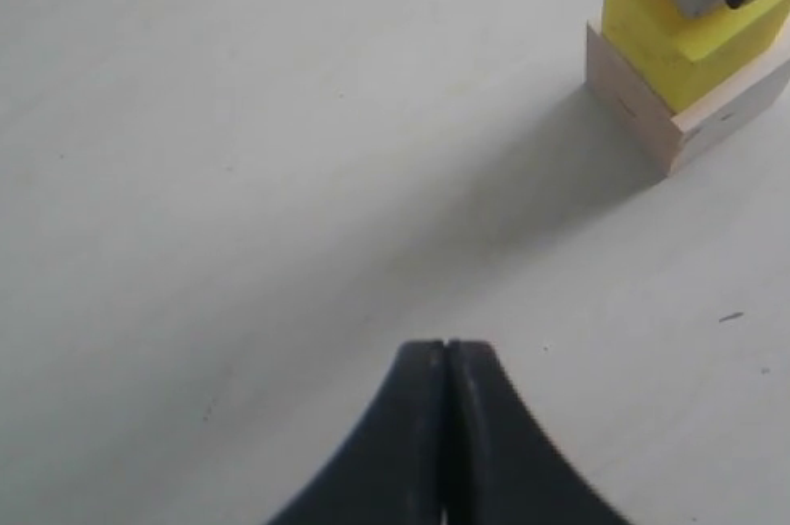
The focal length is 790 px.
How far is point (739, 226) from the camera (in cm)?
45.2
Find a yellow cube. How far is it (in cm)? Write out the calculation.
Location: (682, 55)
Endpoints: (603, 25), (768, 47)
Size in pixels = √((768 - 603)² + (47 - 25)²) = 166 px
Physical size ≈ 7.8 cm
Depth = focal length · physical size / size in pixels = 790 · 7.8 / 166 = 37.1 cm
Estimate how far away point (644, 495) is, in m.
0.423
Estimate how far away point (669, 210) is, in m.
0.461
